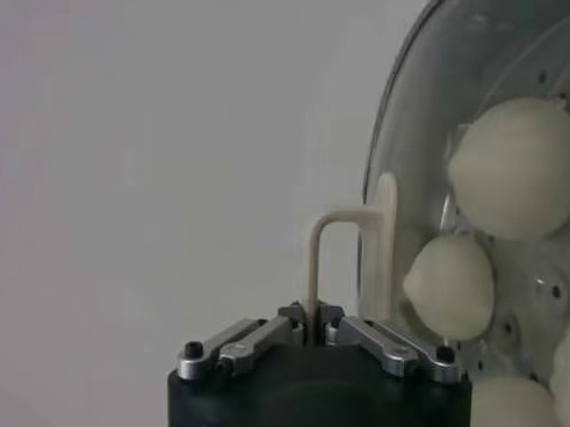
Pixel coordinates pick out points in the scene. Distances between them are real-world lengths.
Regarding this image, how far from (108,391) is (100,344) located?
66mm

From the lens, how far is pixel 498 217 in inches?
7.72

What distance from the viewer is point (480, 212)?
0.205m

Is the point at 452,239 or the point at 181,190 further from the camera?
the point at 181,190

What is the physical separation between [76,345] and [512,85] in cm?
52.7

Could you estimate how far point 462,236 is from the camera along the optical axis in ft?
0.897

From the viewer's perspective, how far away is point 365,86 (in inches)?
18.10

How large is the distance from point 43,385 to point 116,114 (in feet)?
1.150

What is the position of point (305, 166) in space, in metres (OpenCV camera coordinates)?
(0.026, -0.057, 0.467)

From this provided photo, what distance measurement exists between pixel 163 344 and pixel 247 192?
0.219 m

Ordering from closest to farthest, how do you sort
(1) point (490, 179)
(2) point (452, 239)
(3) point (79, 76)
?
(1) point (490, 179) → (2) point (452, 239) → (3) point (79, 76)

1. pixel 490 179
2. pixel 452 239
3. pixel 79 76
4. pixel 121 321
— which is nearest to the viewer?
pixel 490 179

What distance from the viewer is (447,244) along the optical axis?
10.53 inches

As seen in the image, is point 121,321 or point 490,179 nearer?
point 490,179

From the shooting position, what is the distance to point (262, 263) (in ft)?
1.573

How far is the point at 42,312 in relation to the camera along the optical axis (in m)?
0.467

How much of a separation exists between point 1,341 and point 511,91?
1.931 ft

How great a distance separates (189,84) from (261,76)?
0.274 ft

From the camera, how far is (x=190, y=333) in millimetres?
482

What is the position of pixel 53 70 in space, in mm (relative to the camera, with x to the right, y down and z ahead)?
(-258, -160, 430)

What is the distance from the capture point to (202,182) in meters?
0.458

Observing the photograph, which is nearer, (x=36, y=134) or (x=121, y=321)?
(x=36, y=134)

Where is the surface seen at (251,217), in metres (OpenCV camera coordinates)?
(-0.041, 0.005, 0.469)
